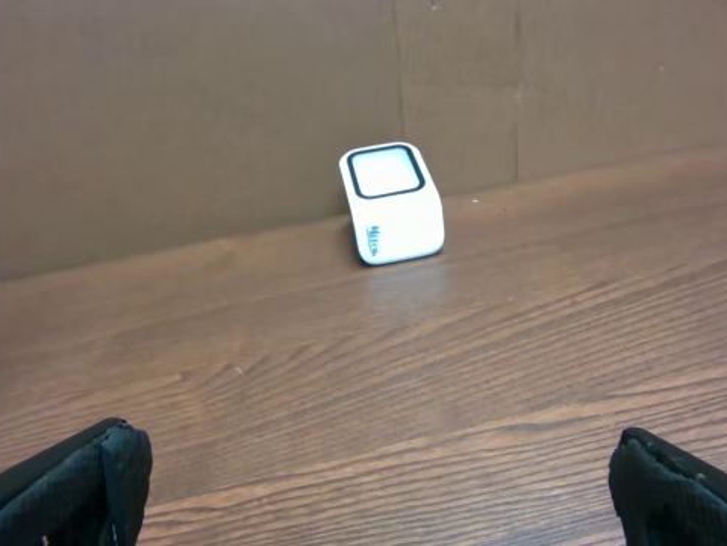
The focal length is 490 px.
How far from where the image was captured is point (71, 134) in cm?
55.8

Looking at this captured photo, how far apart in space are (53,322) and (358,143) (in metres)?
0.385

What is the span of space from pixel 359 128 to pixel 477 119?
149 mm

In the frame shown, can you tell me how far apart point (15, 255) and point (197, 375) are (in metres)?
0.384

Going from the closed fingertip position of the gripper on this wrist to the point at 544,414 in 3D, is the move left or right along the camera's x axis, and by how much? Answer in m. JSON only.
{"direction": "right", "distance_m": 0.115}

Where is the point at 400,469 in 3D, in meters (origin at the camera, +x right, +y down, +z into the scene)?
(0.022, 0.117, 0.292)

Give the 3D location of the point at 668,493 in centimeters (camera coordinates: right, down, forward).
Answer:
(4.9, 3.5, 7.7)

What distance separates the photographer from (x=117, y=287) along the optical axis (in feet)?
1.799

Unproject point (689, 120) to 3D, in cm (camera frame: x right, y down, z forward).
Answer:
(44.4, -20.7, 65.4)

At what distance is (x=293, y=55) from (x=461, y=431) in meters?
0.439

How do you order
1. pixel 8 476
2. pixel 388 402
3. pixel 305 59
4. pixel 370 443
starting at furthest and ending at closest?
pixel 305 59 → pixel 388 402 → pixel 370 443 → pixel 8 476

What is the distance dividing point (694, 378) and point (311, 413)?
258 mm

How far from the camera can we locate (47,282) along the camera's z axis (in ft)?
1.905

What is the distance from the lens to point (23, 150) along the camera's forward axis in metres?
0.558

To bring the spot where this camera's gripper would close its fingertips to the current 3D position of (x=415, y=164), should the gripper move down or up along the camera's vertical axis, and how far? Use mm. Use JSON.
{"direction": "up", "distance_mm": 149}

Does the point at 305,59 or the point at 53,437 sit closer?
the point at 53,437

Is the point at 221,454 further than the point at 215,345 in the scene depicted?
No

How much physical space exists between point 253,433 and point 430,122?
1.406 ft

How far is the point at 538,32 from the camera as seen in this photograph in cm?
57.2

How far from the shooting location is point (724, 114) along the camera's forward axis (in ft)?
2.154

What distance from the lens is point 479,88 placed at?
1.944 feet

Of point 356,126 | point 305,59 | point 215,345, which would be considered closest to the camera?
point 215,345

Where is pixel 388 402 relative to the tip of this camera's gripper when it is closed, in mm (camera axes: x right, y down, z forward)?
(16, 56, 245)

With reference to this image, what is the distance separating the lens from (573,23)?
0.572 meters

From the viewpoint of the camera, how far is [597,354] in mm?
350

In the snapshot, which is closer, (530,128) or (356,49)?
(356,49)

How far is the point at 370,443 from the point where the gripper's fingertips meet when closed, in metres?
0.229
